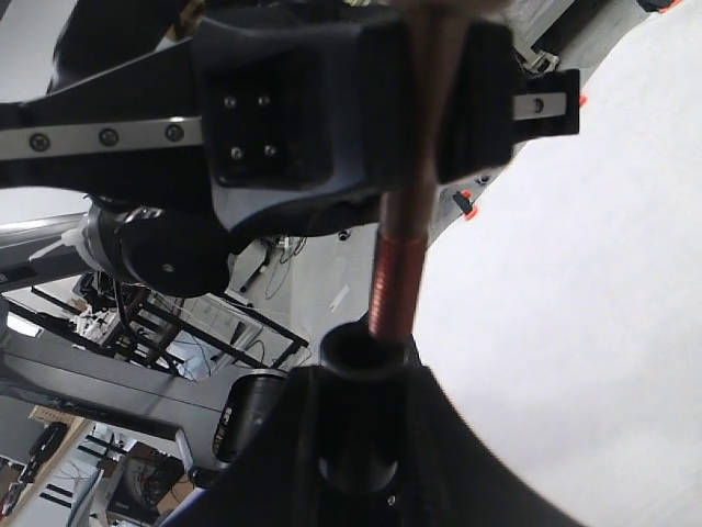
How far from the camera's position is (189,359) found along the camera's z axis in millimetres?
3018

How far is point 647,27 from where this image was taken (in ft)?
1.78

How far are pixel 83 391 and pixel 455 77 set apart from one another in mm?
458

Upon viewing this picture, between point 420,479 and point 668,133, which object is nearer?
point 420,479

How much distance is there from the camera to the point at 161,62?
0.13 m

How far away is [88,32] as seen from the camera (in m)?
0.21

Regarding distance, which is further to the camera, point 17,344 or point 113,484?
point 113,484

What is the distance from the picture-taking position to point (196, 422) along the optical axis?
440 mm

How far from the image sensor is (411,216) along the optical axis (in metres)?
0.09

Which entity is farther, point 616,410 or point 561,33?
point 561,33

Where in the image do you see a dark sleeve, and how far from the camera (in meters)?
(358, 417), 0.099 meters

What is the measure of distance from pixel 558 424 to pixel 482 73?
1.167 feet

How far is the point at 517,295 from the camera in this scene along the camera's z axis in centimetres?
48.7

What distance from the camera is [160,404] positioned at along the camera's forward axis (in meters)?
0.44

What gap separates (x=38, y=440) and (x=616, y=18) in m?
2.81

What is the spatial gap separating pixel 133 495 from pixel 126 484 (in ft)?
0.19

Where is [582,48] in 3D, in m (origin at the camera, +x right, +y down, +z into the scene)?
(0.833, -0.708, 2.017)

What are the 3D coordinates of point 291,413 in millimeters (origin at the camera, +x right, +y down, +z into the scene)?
(-12, 30, 95)
